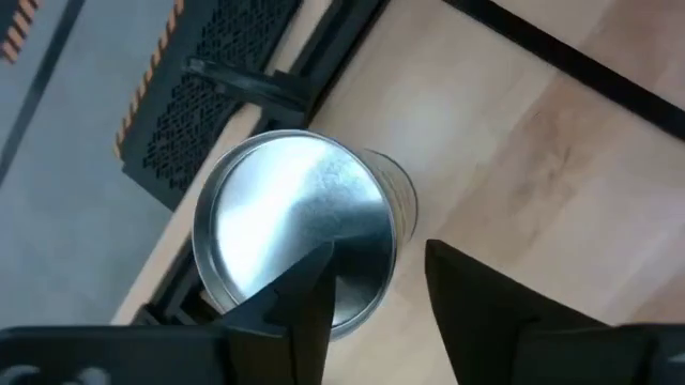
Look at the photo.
(1) Checking: how far is the point at [61, 255] from my camera right now (inches)? A rough figure will do. Reply in plain English.
Solution: Along the camera's viewing axis, the point at [61, 255] is 53 inches out.
(2) Estimate depth: the point at [346, 340]. (Unit: inches) A rough figure will do. Reply in plain English.
Solution: Measured from the camera, the point at [346, 340] is 8 inches away.
(3) please estimate depth for the can located at [289, 224]
(Unit: inches) A rough figure will do. Reply in plain English.
Solution: The camera sees the can located at [289, 224] at a depth of 4 inches.
